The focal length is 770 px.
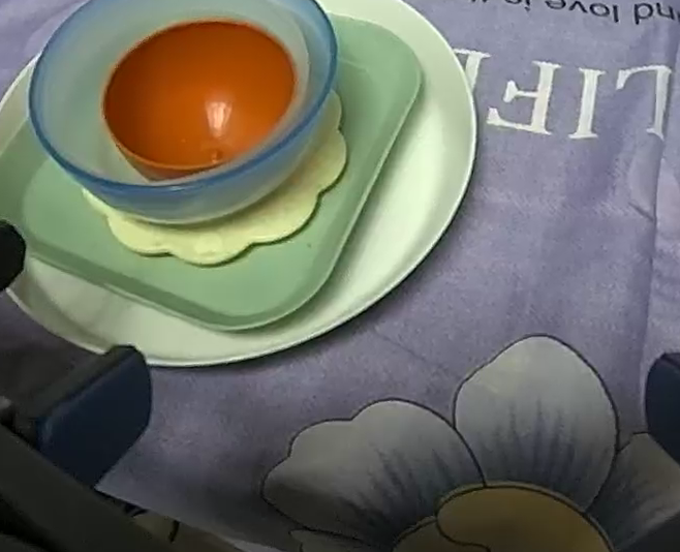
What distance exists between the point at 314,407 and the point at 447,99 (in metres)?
0.119

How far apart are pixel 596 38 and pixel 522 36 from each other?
0.032m

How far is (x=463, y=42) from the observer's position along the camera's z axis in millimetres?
306

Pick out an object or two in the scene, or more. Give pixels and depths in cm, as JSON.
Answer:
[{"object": "cream flower-shaped mat", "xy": [203, 243], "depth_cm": 25.0}, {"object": "orange bowl", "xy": [203, 101], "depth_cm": 26.0}, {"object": "square green plate", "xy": [373, 106], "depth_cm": 27.5}, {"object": "round white plate", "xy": [442, 132], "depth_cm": 26.3}, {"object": "translucent blue bowl", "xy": [73, 112], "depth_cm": 23.8}]

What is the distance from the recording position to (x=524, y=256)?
25.1 cm

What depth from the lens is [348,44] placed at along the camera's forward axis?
0.290m

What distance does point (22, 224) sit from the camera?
0.269 meters

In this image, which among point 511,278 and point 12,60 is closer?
point 511,278

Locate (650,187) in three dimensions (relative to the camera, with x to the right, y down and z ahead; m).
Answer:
(0.112, -0.030, 0.260)

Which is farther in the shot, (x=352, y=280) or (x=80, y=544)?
(x=352, y=280)

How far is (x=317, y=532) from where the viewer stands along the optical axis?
0.687 feet

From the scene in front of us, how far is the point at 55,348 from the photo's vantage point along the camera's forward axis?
0.817 ft

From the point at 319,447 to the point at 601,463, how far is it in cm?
8.1

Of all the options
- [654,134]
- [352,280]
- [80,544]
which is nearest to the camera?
[80,544]

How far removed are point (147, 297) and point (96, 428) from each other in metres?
0.146

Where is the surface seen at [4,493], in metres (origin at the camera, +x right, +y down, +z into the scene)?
(-0.034, 0.023, 0.071)

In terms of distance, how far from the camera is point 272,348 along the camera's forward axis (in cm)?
23.1

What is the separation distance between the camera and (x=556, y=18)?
12.17 inches
